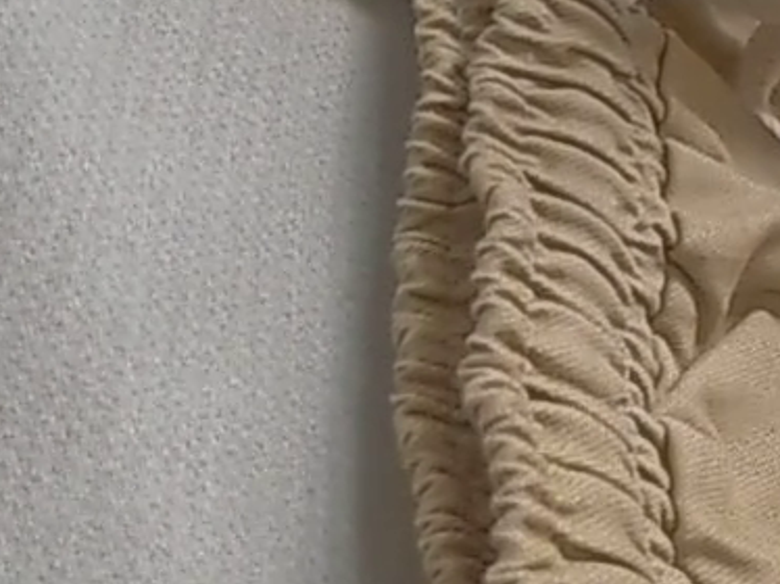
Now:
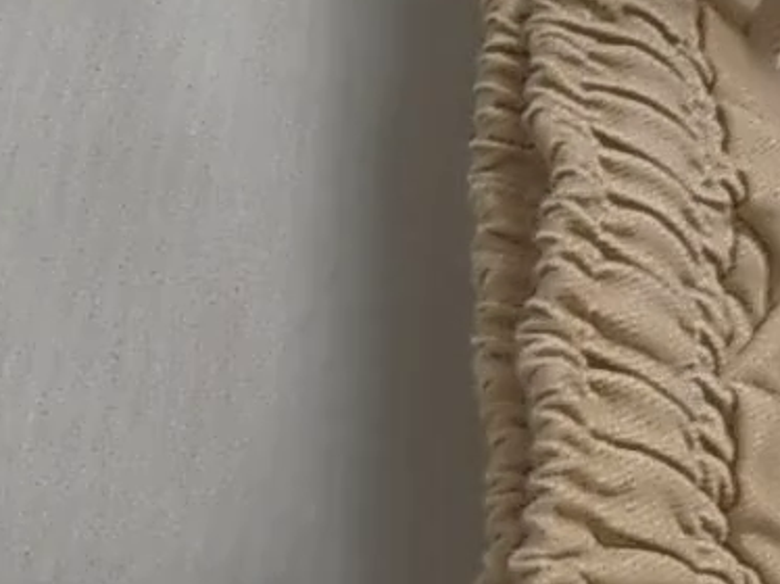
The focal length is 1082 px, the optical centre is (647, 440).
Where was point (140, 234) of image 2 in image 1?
[37, 502]
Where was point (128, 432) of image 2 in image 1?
out of view
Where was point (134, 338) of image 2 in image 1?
out of view
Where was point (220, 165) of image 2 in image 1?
[133, 400]
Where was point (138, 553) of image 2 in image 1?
out of view
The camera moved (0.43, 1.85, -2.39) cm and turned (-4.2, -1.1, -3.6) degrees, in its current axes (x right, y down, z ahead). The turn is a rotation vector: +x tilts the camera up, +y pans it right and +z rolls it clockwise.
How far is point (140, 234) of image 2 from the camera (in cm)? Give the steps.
Match in image 1: (37, 502)
Lens distortion: too large to triangulate
Depth ≈ 11.2 cm
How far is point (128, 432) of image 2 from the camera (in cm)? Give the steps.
Match in image 1: out of view, so can't triangulate
Depth ≈ 10.7 cm
